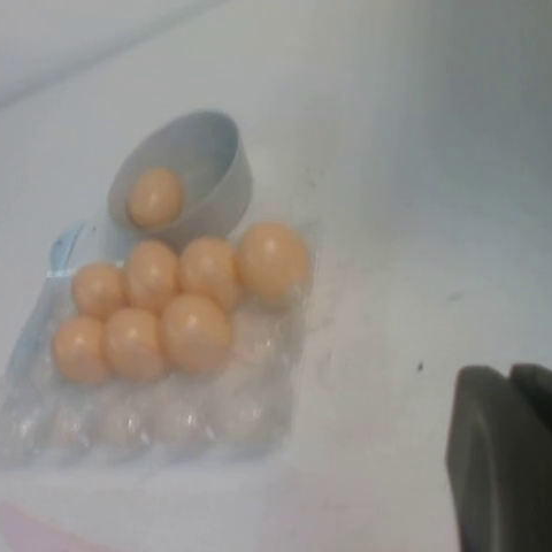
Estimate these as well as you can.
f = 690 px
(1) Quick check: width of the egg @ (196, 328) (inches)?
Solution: about 1.7 in
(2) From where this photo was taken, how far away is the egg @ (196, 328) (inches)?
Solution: about 17.2 in
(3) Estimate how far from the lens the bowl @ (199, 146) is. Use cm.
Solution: about 57.5 cm
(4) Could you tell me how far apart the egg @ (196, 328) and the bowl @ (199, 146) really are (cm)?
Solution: about 19.8 cm
